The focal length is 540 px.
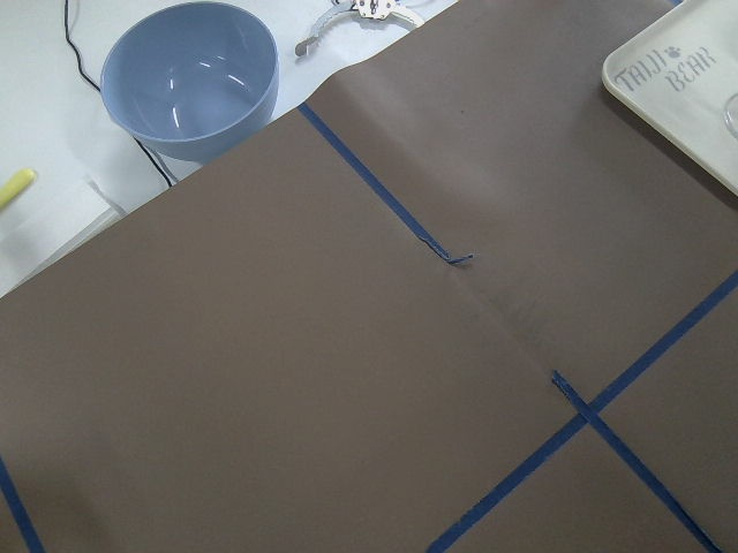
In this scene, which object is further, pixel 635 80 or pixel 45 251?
pixel 45 251

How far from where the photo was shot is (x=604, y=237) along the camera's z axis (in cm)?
48.3

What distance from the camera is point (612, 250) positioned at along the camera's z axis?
478 mm

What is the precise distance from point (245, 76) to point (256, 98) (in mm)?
32

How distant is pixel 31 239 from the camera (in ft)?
2.01

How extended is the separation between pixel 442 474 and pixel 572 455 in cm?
10.2

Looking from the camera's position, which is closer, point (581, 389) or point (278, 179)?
point (581, 389)

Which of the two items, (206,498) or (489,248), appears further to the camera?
(489,248)

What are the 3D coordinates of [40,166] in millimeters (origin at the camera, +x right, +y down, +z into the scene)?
(-402, -139, 654)

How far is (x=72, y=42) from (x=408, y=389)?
66.7cm

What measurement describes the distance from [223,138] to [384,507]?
38.7 centimetres

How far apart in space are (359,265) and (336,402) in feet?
0.41

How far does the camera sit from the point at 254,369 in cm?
45.5

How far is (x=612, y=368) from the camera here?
0.44 metres

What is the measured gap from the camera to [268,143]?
538mm

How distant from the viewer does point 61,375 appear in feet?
1.51

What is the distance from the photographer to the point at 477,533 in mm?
400

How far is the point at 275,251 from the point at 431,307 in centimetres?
15.2

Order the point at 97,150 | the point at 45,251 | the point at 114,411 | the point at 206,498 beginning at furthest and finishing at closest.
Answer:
the point at 97,150 > the point at 45,251 > the point at 114,411 > the point at 206,498

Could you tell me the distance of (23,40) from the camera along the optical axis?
28.78 inches

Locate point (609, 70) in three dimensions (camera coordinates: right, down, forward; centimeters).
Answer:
(24.2, -21.1, 54.1)

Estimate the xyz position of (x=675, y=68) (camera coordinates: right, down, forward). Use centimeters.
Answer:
(31.3, -21.6, 54.7)

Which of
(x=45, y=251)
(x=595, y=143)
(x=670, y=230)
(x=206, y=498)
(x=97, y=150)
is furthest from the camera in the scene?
(x=97, y=150)
